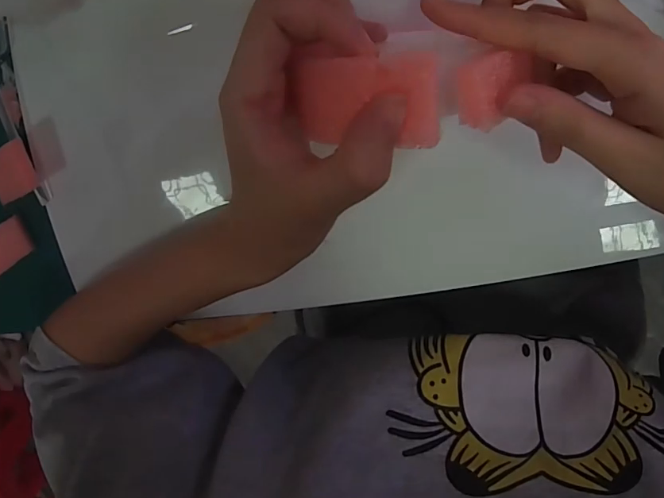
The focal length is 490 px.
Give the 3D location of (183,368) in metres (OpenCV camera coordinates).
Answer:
(-0.103, 0.081, 0.315)

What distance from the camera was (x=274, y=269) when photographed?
0.708ft

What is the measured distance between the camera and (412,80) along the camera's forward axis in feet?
0.463

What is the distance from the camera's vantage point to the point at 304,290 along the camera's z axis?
0.963 ft

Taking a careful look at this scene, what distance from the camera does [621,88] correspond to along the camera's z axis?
13.2cm

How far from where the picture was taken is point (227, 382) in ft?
1.099

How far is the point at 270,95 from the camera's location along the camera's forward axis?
0.525 feet

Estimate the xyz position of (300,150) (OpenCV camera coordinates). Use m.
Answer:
(-0.012, -0.035, 0.173)

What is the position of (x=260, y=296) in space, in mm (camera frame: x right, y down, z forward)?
(-44, 29, 295)

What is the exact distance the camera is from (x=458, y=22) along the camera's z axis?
14.7 centimetres

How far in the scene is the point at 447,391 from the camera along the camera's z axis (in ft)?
0.875

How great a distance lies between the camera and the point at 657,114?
0.129m
